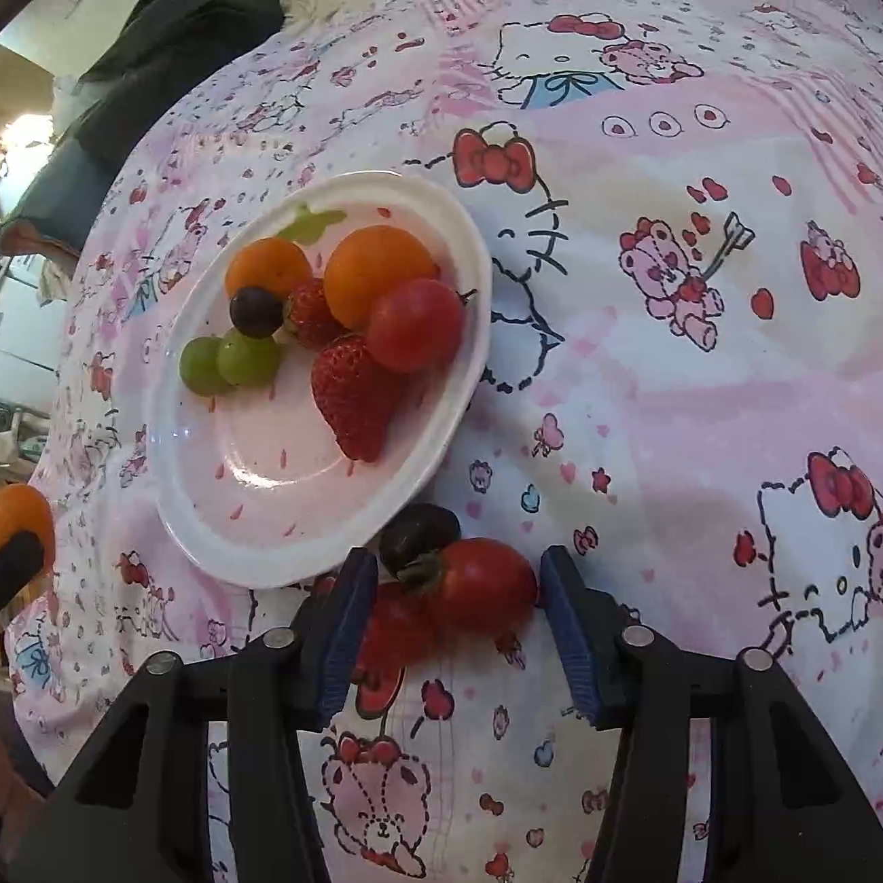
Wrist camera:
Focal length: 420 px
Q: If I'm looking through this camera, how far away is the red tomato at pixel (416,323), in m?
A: 0.12 m
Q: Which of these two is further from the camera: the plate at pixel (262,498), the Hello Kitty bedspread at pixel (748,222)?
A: the plate
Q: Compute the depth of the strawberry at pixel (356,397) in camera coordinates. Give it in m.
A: 0.14 m
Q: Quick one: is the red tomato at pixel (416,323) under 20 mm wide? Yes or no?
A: no
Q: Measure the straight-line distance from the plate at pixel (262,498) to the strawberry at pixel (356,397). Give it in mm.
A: 75 mm
